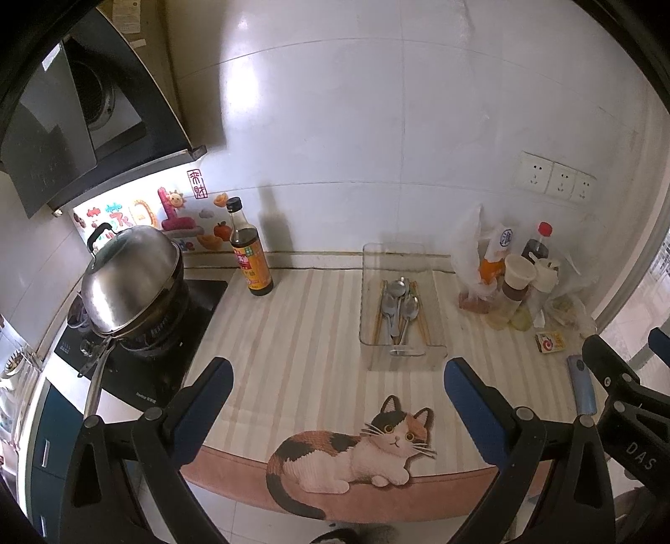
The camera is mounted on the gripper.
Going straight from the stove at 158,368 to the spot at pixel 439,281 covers 702 millimeters.
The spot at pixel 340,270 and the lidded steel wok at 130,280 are 496 millimeters apart.
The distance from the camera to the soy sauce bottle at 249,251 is 510 millimeters.
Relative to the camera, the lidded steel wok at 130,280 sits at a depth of 385 millimeters.
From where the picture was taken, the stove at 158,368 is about 457 millimeters away.
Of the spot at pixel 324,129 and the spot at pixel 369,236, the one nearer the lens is the spot at pixel 324,129.
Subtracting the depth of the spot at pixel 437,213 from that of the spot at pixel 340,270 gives 126 millimeters.
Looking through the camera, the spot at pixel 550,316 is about 460 millimeters away.
